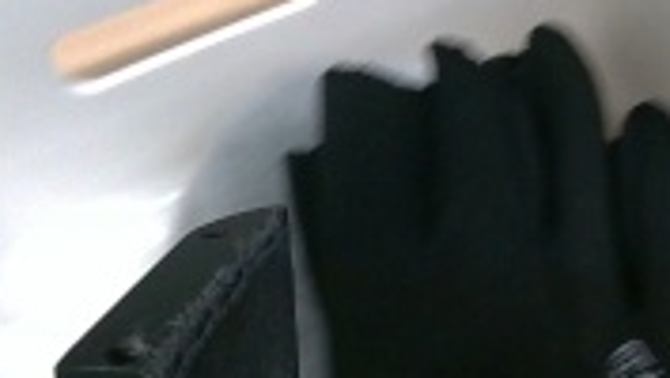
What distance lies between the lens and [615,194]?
0.704 ft

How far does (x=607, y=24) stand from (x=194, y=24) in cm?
14.7

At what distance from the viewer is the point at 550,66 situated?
227 millimetres

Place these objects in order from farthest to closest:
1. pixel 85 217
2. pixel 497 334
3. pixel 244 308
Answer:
1. pixel 85 217
2. pixel 497 334
3. pixel 244 308

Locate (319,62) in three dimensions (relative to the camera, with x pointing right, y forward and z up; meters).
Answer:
(-0.003, 0.247, 0.037)

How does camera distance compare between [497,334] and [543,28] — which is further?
[543,28]

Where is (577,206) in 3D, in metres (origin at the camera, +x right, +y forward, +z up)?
(0.065, 0.212, -0.004)

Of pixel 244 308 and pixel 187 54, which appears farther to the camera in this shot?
pixel 187 54

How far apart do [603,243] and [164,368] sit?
0.530 feet

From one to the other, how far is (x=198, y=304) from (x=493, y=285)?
0.143 meters

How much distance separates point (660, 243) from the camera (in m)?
0.204

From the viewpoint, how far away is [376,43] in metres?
0.249

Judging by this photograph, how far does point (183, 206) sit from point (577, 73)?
0.410 ft

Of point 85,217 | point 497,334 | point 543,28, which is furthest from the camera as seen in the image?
point 85,217

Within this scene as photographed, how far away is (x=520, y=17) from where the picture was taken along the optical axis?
0.242 meters

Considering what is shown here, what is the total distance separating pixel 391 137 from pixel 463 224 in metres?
0.035

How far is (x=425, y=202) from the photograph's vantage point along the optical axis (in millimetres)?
226

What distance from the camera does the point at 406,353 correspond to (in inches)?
8.34

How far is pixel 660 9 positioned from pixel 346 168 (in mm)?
95

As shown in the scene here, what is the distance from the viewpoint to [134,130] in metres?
0.242

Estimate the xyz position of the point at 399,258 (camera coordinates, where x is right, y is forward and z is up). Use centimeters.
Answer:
(1.8, 22.1, -1.9)

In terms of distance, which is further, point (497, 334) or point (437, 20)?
point (437, 20)

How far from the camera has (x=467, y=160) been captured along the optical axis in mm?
223
